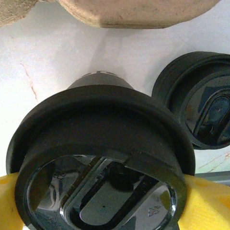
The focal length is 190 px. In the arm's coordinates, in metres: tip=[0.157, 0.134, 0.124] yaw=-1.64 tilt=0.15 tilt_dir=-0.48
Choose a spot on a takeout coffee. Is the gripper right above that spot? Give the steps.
Takeout coffee: at (100, 129)
Spot straight below the gripper: (101, 182)
Gap right in the image: about -0.001 m
Gap up in the image: about 0.034 m
Image right, in the arm's axes = (cos(yaw), sin(yaw)) = (cos(-1.64), sin(-1.64)) = (-0.069, -0.998)
Image up, in the arm's axes = (-sin(yaw), cos(yaw)) = (0.998, -0.069)
Move = gap right * image right + gap up * image up = -0.001 * (-0.069, -0.998) + 0.034 * (0.998, -0.069) = (0.034, -0.001) m
Target = tip + move = (0.157, 0.134) + (0.034, -0.001) = (0.191, 0.133) m
Distance to move = sqrt(0.034^2 + (-0.001)^2) = 0.034 m
Lined up (within 0.02 m)? 0.034 >= 0.02, so no
